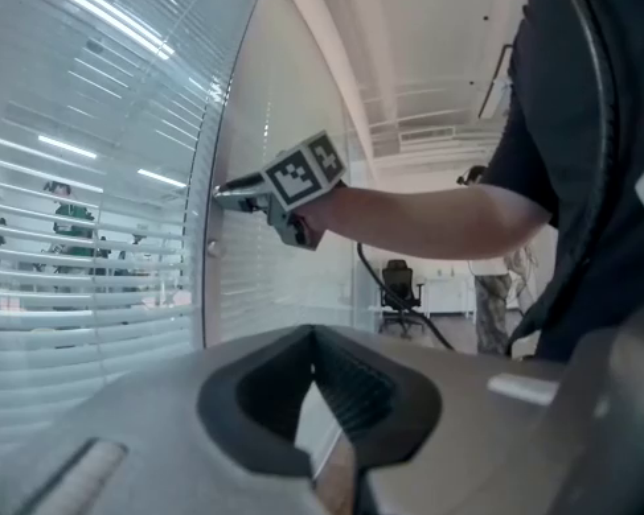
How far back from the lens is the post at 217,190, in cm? 29.8 centimeters.
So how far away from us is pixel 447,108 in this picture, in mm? 2288 millimeters.
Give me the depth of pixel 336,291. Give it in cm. 98.2 centimeters.
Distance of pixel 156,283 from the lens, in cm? 23.5 centimeters.
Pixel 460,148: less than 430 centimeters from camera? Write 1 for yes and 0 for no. 1
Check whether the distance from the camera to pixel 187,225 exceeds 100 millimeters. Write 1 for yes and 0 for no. 1
